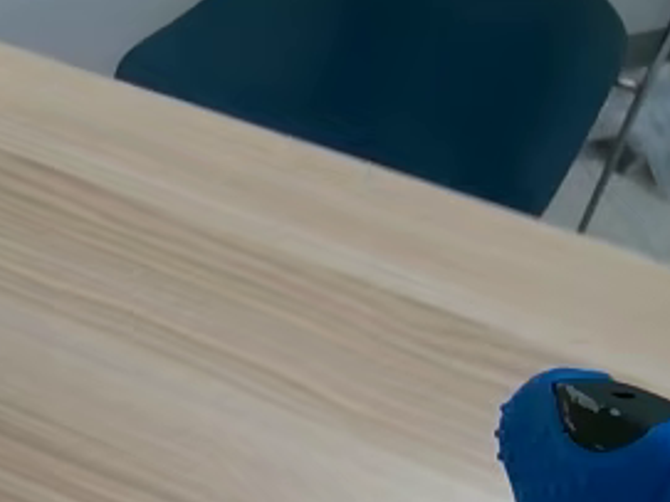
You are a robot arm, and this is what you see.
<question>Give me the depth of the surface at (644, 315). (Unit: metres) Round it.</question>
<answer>0.45 m</answer>
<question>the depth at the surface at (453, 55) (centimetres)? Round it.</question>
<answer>106 cm</answer>
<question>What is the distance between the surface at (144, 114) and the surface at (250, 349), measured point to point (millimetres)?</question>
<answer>159 mm</answer>
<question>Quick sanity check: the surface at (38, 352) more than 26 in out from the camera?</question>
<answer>no</answer>
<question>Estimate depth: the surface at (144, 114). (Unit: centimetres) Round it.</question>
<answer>50 cm</answer>
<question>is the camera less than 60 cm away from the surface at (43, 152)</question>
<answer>yes</answer>
